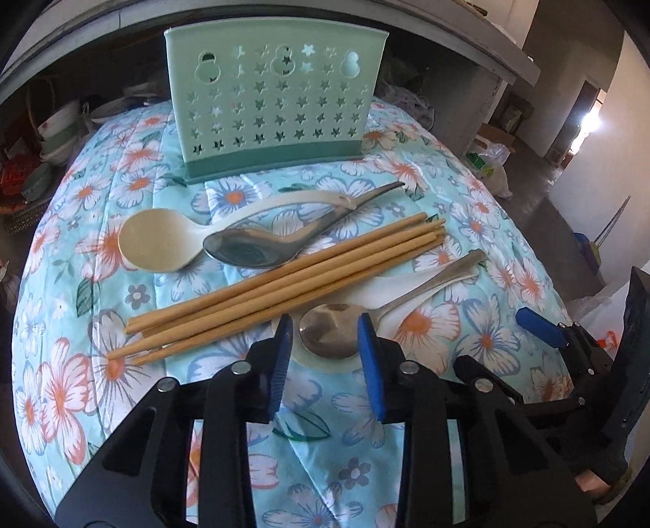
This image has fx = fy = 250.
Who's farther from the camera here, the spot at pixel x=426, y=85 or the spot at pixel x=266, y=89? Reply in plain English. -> For the spot at pixel x=426, y=85 versus the spot at pixel x=266, y=89, the deeper object is the spot at pixel x=426, y=85.
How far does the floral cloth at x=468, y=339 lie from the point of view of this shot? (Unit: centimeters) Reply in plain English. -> The camera's distance to the floral cloth at x=468, y=339 comes out to 14.7 centimetres.
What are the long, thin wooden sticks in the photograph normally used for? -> They are chopsticks, which are normally used for picking up and eating food.
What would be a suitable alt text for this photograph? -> Spoons and chopsticks lie beside a pale green perforated holder on a flowered cloth, with black gripper jaws in the foreground.
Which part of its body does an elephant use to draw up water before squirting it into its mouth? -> Its trunk.
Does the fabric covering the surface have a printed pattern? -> Yes, it does.
